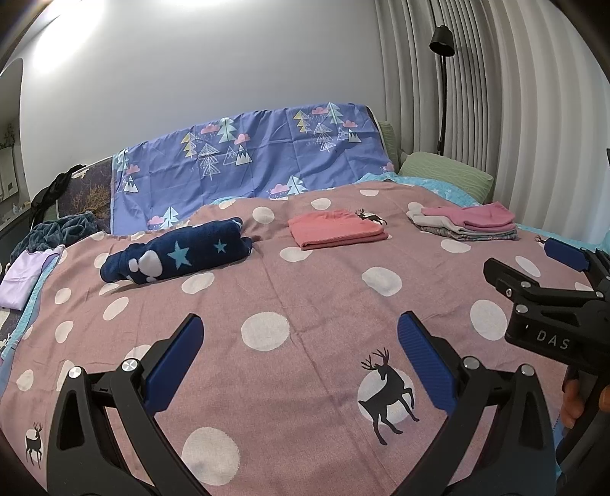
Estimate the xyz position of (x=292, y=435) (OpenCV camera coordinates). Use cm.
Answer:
(-1.1, 18.9, 17.7)

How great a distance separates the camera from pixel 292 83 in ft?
3.750

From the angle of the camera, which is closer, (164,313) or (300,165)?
(164,313)

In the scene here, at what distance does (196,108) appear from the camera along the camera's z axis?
3.384 feet

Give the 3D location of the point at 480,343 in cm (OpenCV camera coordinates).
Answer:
(23.5, 13.0, 22.6)

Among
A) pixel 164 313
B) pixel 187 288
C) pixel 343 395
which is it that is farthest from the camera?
pixel 187 288

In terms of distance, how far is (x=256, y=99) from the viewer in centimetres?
112.0

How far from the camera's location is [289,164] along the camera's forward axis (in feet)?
3.606

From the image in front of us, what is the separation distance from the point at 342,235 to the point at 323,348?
0.271 metres

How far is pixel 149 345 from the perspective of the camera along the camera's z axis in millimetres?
276

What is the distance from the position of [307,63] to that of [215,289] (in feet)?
4.613

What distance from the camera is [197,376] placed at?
0.243m

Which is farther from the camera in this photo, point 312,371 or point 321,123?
point 321,123

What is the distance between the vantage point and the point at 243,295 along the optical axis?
0.368 metres

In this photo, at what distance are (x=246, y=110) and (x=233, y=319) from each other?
1201 millimetres

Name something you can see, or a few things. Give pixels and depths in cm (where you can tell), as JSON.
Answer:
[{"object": "teal blanket", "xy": [57, 232]}, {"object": "green pillow", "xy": [446, 174], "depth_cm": 91.9}, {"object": "lilac garment", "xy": [27, 275]}, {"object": "folded coral garment", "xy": [337, 228]}, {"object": "pink dotted bedspread", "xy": [305, 305], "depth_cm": 33.9}]

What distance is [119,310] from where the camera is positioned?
0.343 meters

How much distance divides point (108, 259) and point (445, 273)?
27.44 inches
